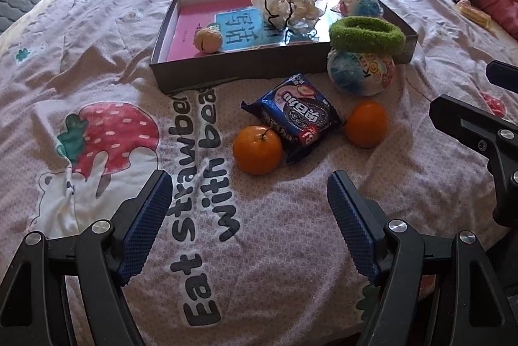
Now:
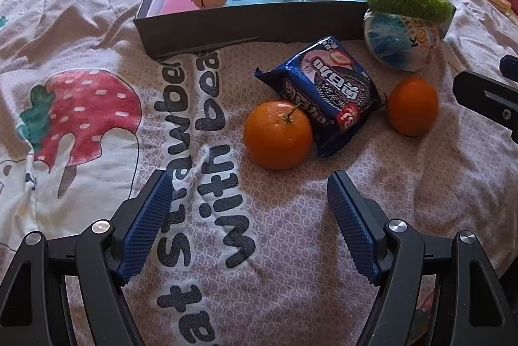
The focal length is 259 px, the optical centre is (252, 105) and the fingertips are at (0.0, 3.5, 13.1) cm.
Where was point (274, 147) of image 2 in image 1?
[252, 158]
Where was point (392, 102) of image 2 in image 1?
[349, 122]
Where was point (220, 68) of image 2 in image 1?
[217, 102]
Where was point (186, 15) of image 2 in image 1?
[189, 61]
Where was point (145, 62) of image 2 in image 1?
[159, 97]
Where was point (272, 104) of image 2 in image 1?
[252, 128]
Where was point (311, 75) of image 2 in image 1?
[281, 105]
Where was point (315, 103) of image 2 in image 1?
[284, 126]
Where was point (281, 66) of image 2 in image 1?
[259, 100]
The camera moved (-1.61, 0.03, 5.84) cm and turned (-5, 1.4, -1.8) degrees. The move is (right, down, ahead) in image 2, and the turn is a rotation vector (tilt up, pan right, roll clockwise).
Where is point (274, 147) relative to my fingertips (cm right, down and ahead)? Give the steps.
In image 1: (252, 158)
Lens distortion: small
Without the rotation = (252, 158) rotated by (5, -1.4, 1.8) degrees = (244, 135)
Disparity in x = 244 − 274 = -30 px
Pixels from centre = 244 − 252 = -8 px
Depth = (focal length × move right − pixels from centre × move ahead) ÷ disparity = (259 × (-1.61) − (-8) × 5.84) ÷ (-30) = (-416.99 − (-46.72)) ÷ (-30) = -370.27 ÷ (-30) = 12.3 cm
Right of the camera = (x − centre x) × depth ÷ focal length = (274 − 252) × 12.3 ÷ 259 = 1.0 cm
Down from the camera = (y − centre y) × depth ÷ focal length = (147 − 105) × 12.3 ÷ 259 = 2.0 cm
Offset = (right, down, depth) − fingertips = (1.0, 2.0, 12.3) − (0.0, 3.5, 13.1) = (1.0, -1.5, -0.8) cm
Between the fingers? maybe
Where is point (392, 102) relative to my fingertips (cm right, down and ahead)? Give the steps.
In image 1: (349, 122)
Lens distortion: too large to triangulate
Depth by eye ≈ 15.0 cm
Right of the camera ≈ 9.0 cm
Down from the camera ≈ -0.2 cm
Offset = (right, down, depth) − fingertips = (9.0, -0.2, 15.0) − (0.0, 3.5, 13.1) = (9.0, -3.7, 1.9) cm
Between the fingers? no
